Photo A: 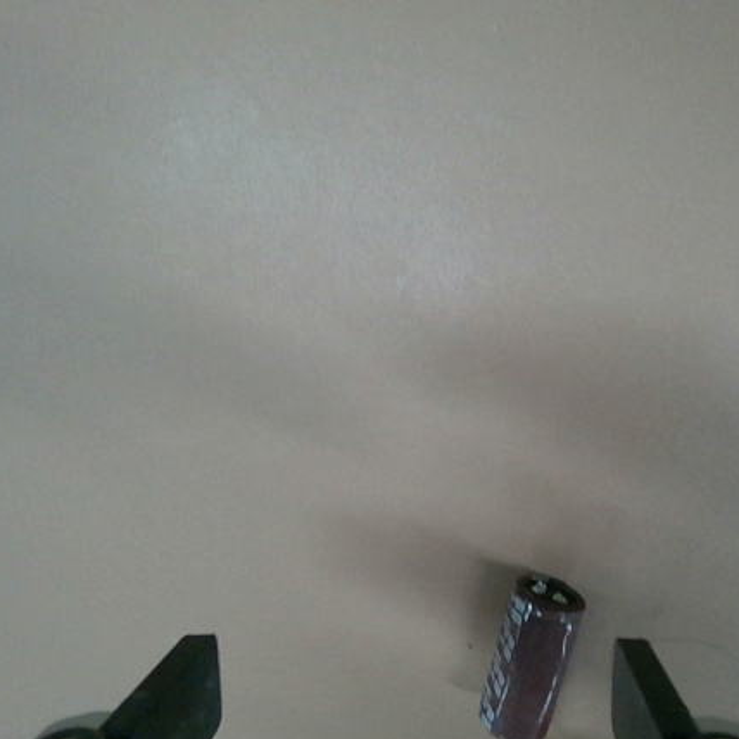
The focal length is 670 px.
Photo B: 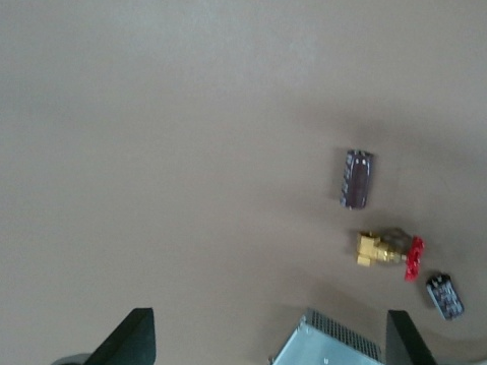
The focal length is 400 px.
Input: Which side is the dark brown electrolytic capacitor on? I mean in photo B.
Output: right
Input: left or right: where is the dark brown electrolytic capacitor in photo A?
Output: right
